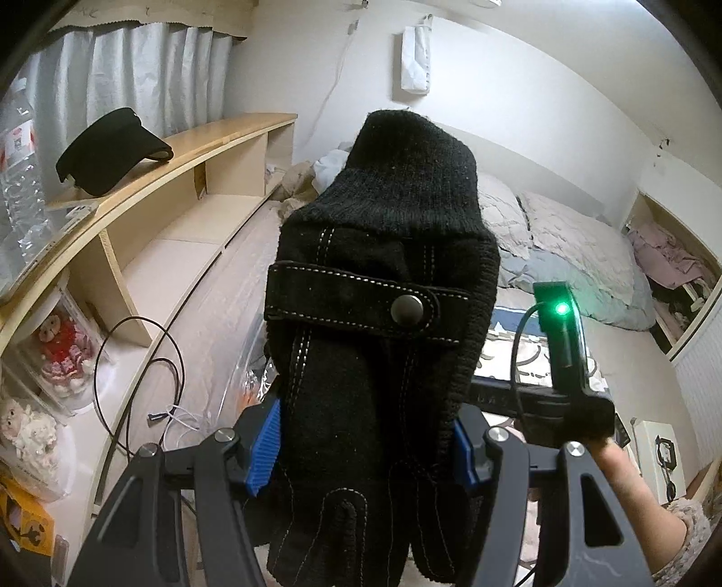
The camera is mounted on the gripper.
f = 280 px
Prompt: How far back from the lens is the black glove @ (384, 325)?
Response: ~3.6 inches

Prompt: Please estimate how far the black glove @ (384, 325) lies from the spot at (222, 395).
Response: ~16.0 inches

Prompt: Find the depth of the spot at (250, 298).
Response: ~22.3 inches

